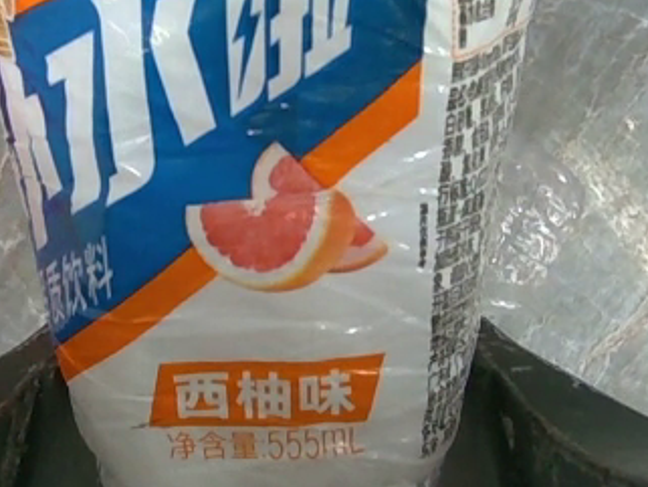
Report the depth value at pixel column 146, row 182. Roughly is fine. Tell me briefly.

The camera is separated from pixel column 146, row 182 by 3 inches.

Report the depth value at pixel column 105, row 213. Roughly is fine. Tell me briefly.

The camera is separated from pixel column 105, row 213 by 3 inches.

Report the depth value at pixel column 208, row 186. Roughly is fine. Tell me briefly.

The camera is separated from pixel column 208, row 186 by 3 inches.

Report the depth value at pixel column 166, row 95. Roughly is fine. Tell me briefly.

The camera is separated from pixel column 166, row 95 by 3 inches.

Report the depth value at pixel column 596, row 43. Roughly is fine. Tell me briefly.

The camera is separated from pixel column 596, row 43 by 13 inches.

